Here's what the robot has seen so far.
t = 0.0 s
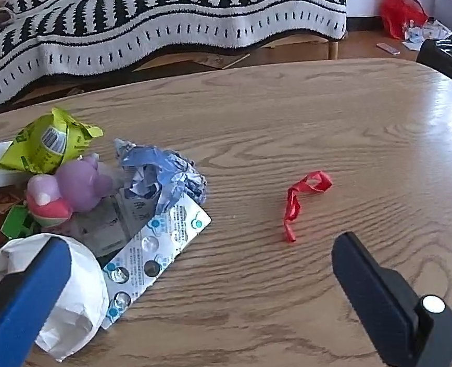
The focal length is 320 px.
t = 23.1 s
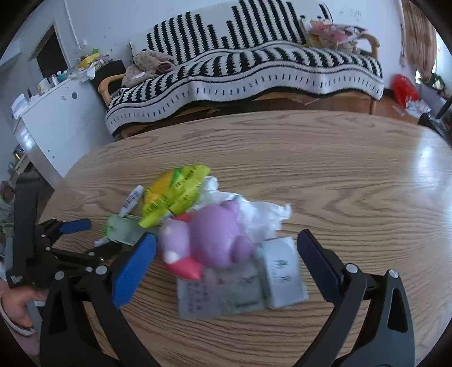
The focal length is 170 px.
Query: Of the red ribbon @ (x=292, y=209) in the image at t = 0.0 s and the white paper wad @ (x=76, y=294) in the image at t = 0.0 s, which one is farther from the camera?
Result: the red ribbon
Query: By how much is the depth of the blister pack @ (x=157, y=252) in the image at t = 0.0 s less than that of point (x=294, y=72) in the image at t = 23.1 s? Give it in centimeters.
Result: 40.7 cm
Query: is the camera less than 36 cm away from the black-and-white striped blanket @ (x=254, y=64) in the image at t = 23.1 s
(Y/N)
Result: N
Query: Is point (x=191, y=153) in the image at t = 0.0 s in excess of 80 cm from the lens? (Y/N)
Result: N
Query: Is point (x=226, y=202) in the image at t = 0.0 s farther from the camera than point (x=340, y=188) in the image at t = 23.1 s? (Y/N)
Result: Y
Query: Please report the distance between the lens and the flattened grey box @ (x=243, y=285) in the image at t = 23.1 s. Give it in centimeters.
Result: approx. 12.0 cm
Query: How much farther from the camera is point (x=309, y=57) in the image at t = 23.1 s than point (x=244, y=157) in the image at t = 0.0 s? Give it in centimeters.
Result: 25.7 cm
